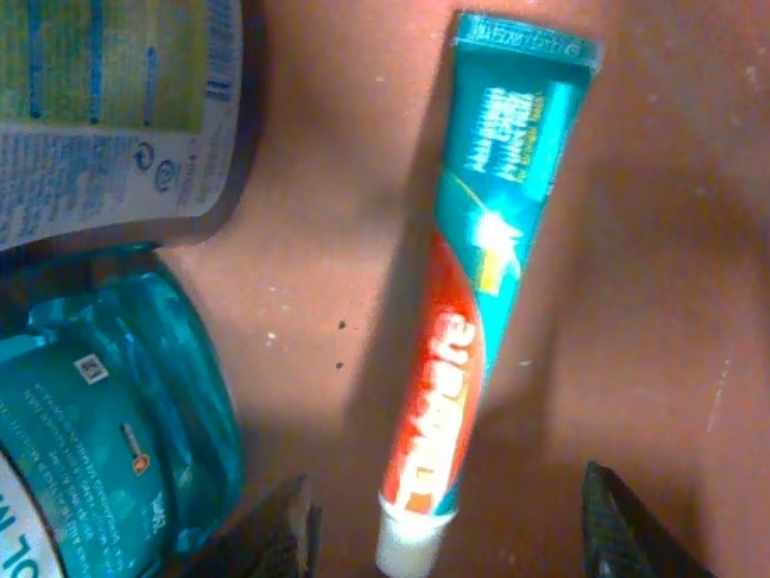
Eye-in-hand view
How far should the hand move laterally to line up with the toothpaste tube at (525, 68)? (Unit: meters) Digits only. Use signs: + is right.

0.021

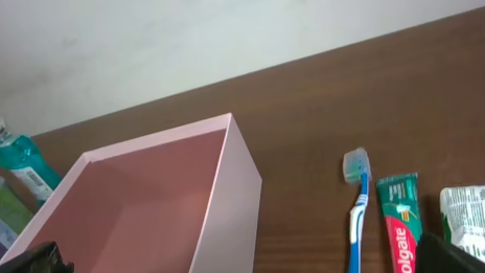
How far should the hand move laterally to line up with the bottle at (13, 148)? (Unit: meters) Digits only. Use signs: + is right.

-0.264

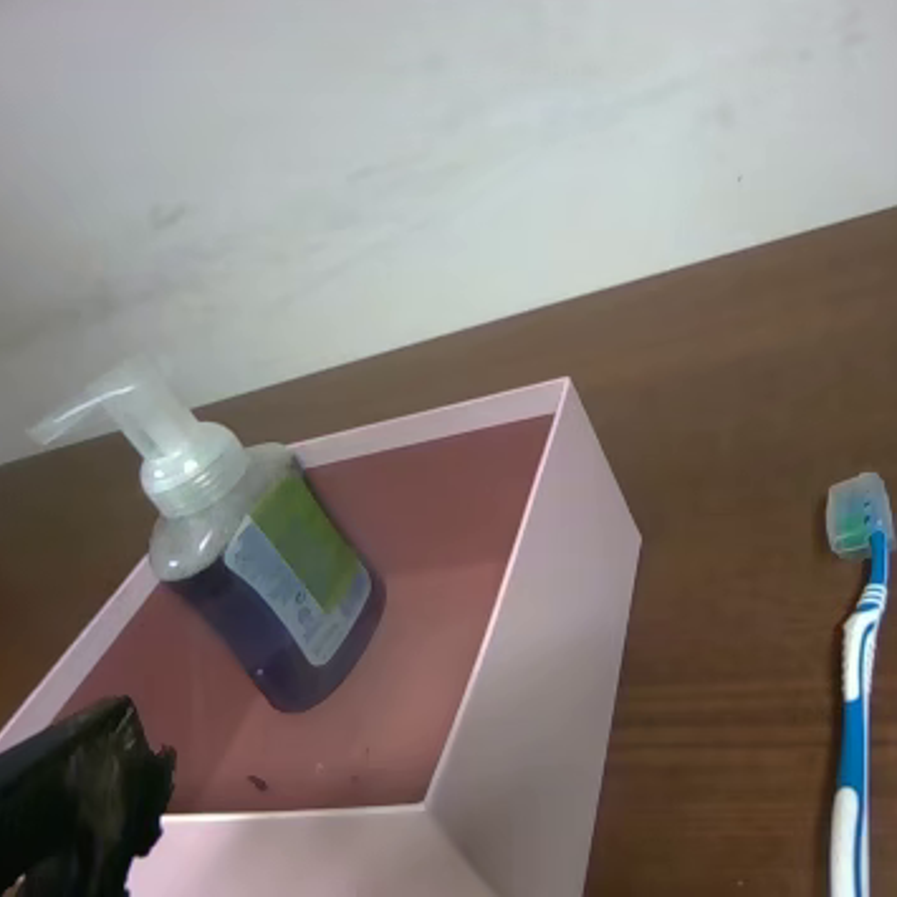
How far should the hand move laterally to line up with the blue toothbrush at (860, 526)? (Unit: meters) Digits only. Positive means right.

0.123

